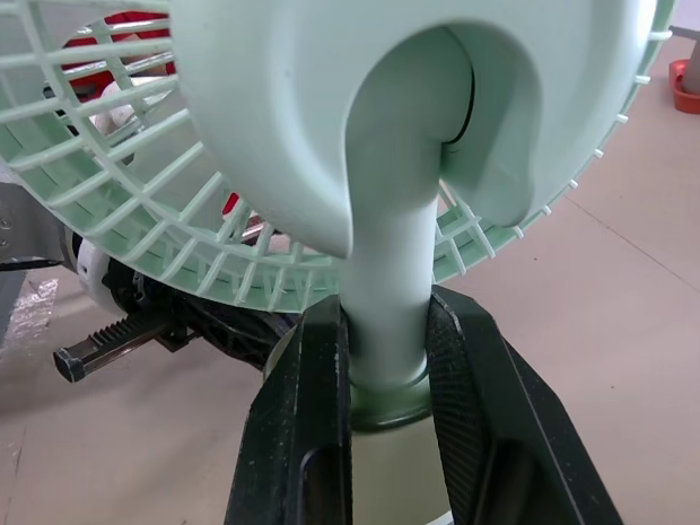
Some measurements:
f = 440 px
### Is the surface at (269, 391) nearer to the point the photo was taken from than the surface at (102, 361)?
Yes

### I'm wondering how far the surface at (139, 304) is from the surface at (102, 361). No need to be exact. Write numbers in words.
Three centimetres

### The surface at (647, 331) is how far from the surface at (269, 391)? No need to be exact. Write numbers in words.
Twenty-three centimetres

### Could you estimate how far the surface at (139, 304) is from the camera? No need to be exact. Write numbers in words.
Nineteen centimetres

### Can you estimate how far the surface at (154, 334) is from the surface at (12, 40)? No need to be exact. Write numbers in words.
Thirteen centimetres

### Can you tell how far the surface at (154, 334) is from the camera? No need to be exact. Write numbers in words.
Eighteen centimetres

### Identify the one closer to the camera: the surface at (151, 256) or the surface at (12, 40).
The surface at (12, 40)

